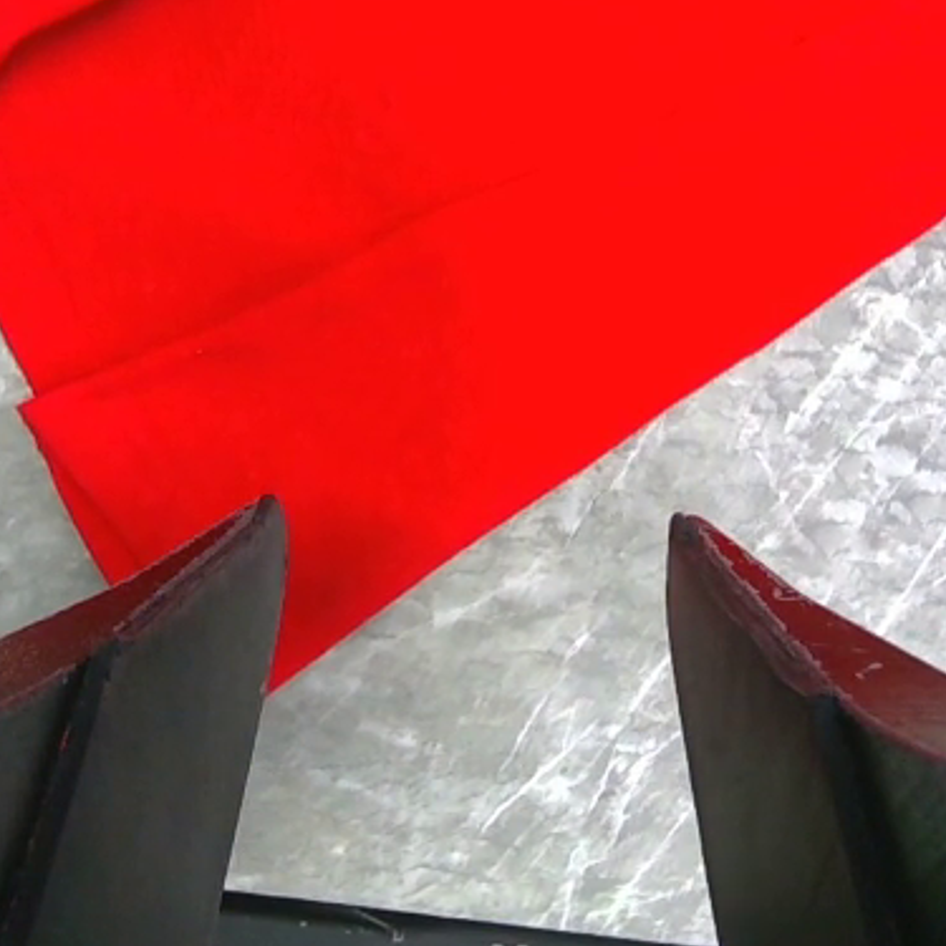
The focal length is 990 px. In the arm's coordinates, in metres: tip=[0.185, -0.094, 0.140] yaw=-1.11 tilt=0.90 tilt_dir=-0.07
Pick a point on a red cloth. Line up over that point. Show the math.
Red cloth: at (362, 213)
Spot straight below the gripper: (233, 421)
Offset right in the image ≈ 0.037 m
Offset up in the image ≈ 0.054 m
Image right, in the arm's axes = (cos(yaw), sin(yaw)) = (cos(-1.11), sin(-1.11)) = (0.445, -0.896)
Image up, in the arm's axes = (-sin(yaw), cos(yaw)) = (0.896, 0.445)
Move = offset right × image right + offset up × image up = 0.037 × (0.445, -0.896) + 0.054 × (0.896, 0.445) = (0.065, -0.009) m
Target = tip + move = (0.185, -0.094) + (0.065, -0.009) = (0.250, -0.103) m
Length of the move = √(0.065² + (-0.009)²) = 0.066 m
Already lined up (within 0.02 m)? 0.066 ≥ 0.02, so no
